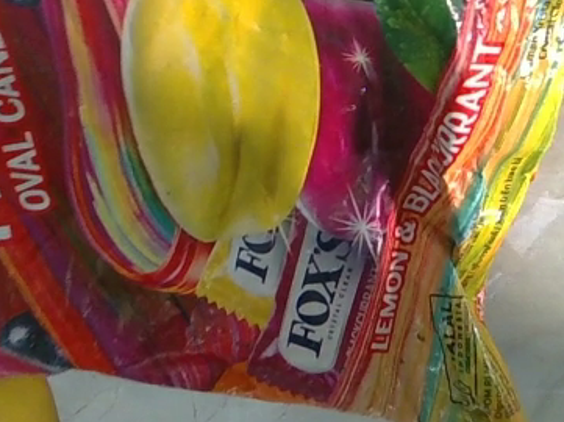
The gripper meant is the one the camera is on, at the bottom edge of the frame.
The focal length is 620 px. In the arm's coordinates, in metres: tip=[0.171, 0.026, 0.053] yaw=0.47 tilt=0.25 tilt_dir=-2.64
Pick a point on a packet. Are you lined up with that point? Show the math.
Packet: at (228, 78)
Going straight down, the gripper lands at: (348, 324)
Gap right in the image ~ -0.017 m
Gap up in the image ~ 0.046 m
Image right, in the arm's axes = (cos(yaw), sin(yaw)) = (cos(0.47), sin(0.47)) = (0.892, 0.453)
Image up, in the arm's axes = (-sin(yaw), cos(yaw)) = (-0.453, 0.892)
Move = gap right * image right + gap up * image up = -0.017 * (0.892, 0.453) + 0.046 * (-0.453, 0.892) = (-0.036, 0.033) m
Goal = tip + move = (0.171, 0.026) + (-0.036, 0.033) = (0.135, 0.059) m
Distance to move = sqrt((-0.036)**2 + 0.033**2) = 0.049 m
Lined up (within 0.02 m)? 0.049 >= 0.02, so no
